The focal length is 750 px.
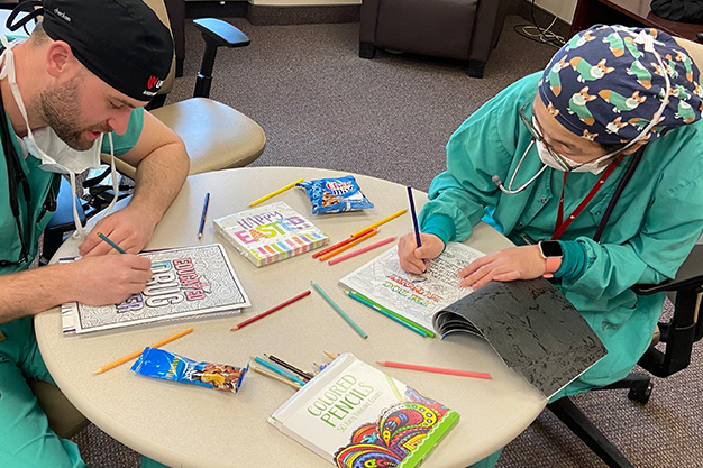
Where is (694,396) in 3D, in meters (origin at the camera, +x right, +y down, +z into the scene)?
(0.99, 0.47, 2.21)

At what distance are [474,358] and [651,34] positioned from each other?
0.63 meters

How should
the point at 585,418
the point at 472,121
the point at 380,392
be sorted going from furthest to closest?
1. the point at 585,418
2. the point at 472,121
3. the point at 380,392

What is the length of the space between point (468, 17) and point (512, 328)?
3041 mm

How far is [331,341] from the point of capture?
46.7 inches

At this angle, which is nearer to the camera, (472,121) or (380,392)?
(380,392)

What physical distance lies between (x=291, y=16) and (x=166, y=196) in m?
3.39

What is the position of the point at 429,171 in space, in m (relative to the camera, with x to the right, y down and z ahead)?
(0.33, -0.27, 3.21)

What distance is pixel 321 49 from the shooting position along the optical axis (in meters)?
4.32

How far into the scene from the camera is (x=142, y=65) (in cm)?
120

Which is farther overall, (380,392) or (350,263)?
(350,263)

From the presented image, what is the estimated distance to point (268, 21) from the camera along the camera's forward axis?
15.1 ft

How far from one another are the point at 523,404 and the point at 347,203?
0.58 m

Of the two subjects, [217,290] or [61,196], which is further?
[61,196]

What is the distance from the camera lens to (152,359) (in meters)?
1.08

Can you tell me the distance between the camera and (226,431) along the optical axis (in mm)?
1004

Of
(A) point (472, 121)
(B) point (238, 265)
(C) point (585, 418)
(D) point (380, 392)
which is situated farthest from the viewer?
(C) point (585, 418)

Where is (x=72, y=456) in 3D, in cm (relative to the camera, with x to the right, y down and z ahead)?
(-47, 38, 123)

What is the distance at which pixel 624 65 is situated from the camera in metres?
1.22

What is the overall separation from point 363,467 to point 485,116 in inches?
32.7

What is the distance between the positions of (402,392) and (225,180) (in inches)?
28.1

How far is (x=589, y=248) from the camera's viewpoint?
142cm

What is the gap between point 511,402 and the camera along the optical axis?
3.66ft
